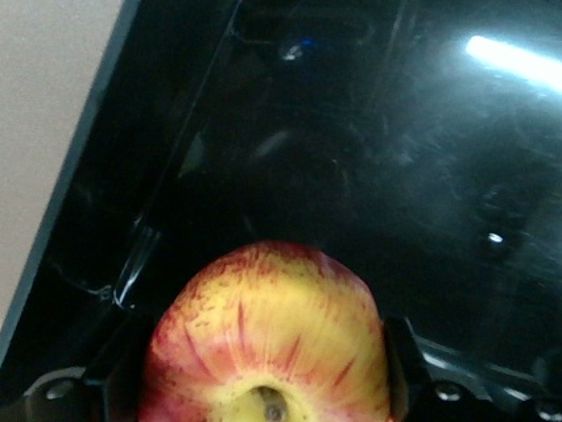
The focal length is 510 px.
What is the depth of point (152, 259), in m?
0.242
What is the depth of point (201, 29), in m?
0.193
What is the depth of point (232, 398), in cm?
12.8
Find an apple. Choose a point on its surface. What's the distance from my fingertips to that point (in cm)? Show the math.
Where the fingertips would meet: pixel (267, 357), depth ~ 16.4 cm
Apple: pixel (267, 383), depth ~ 12.7 cm
Ahead = object depth - fingertip depth = 12.7 - 16.4 = -3.7 cm
Right of the fingertips ~ 0.2 cm
Down from the fingertips ~ -0.8 cm
Total distance = sqrt(ahead**2 + right**2 + down**2) = sqrt((-3.7)**2 + 0.2**2 + (-0.8)**2) = 3.8 cm
